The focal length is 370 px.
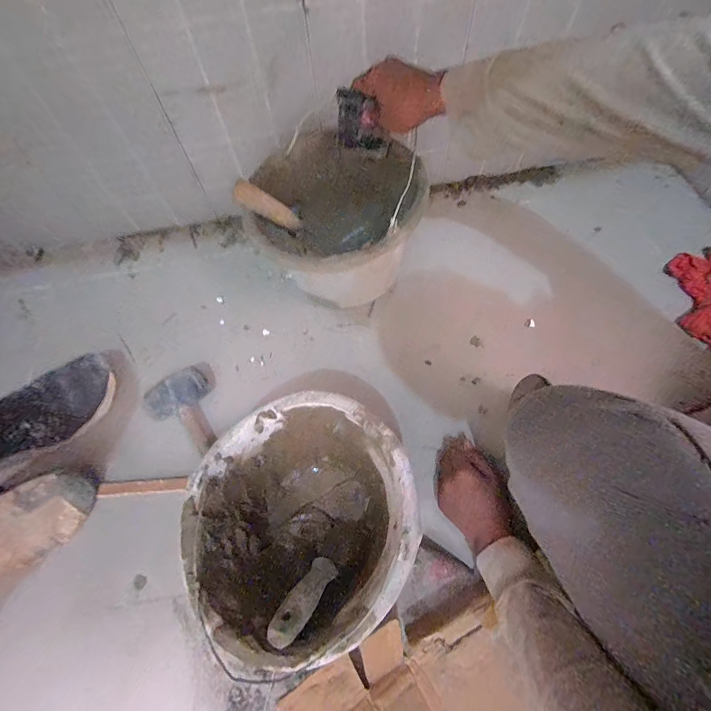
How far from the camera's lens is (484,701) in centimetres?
42.2

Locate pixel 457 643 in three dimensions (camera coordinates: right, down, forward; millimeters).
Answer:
(125, 354, 452)

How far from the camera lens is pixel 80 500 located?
0.536 m

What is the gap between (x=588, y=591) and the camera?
0.362 metres

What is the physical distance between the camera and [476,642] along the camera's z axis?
0.452 metres

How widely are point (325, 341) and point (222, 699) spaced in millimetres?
505

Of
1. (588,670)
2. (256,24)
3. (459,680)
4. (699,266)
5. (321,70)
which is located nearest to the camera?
(588,670)

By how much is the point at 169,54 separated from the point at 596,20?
25.81 inches

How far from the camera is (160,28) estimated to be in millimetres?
524

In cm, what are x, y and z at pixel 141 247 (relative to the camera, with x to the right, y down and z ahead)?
(-46.6, -23.4, 80.2)

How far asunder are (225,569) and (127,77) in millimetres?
715

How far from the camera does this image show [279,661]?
12.99 inches

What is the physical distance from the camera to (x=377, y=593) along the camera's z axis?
0.352m

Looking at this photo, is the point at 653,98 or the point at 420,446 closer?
the point at 653,98

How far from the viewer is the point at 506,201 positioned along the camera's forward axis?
792 millimetres

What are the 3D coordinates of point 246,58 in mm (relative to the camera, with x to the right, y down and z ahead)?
(-165, -451, 559)

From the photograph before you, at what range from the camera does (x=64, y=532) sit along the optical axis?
53.8 centimetres

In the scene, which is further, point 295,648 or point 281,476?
point 281,476

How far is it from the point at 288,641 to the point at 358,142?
629 mm

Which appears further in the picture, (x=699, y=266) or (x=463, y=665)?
(x=699, y=266)

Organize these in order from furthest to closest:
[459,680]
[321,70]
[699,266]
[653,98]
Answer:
[699,266], [321,70], [459,680], [653,98]

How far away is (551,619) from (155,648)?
29.79 inches

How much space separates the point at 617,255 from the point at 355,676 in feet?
2.686
